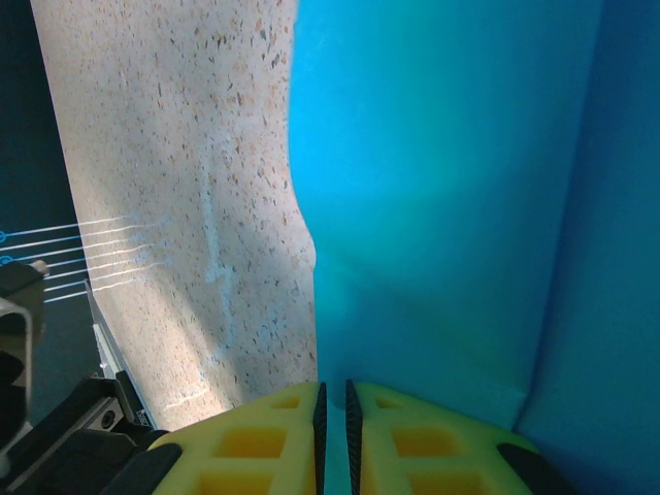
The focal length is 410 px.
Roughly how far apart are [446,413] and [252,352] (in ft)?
0.30

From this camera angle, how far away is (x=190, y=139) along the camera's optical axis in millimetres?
152

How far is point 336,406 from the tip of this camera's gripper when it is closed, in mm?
10

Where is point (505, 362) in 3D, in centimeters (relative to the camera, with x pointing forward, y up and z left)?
(6.3, -1.7, -2.7)

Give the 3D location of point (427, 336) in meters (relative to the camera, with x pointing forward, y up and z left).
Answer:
(0.075, -0.016, -0.018)

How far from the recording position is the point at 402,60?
6.6cm

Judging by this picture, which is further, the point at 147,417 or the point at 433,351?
the point at 147,417

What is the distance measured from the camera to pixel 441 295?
70 millimetres

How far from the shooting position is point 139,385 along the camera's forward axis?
0.40 meters

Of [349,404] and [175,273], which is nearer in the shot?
[349,404]

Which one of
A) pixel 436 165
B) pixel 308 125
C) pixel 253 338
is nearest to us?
pixel 436 165

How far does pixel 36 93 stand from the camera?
479mm

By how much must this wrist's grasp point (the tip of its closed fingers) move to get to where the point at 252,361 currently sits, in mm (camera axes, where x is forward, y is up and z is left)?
(58, -7, 31)

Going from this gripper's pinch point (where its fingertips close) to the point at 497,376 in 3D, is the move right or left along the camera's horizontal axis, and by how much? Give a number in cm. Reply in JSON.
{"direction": "right", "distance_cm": 2.5}

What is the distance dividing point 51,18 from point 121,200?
198mm

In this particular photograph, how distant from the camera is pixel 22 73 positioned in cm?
46.5

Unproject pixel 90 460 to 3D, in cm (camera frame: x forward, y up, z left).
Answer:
(11.0, -5.8, 6.7)

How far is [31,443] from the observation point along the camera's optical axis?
0.12 meters

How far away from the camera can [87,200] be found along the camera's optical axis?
0.41 meters

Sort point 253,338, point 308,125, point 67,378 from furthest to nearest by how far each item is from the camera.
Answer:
point 67,378, point 253,338, point 308,125

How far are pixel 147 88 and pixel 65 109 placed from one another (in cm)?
28.5

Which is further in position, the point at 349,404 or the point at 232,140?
the point at 232,140

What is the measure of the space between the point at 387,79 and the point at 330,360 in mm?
66

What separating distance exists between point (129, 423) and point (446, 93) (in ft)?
0.51

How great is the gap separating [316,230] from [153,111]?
12.8 cm

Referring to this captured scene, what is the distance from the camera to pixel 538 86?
5.1 cm

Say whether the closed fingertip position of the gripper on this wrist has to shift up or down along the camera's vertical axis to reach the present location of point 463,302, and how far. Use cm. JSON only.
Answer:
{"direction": "up", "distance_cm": 2.6}
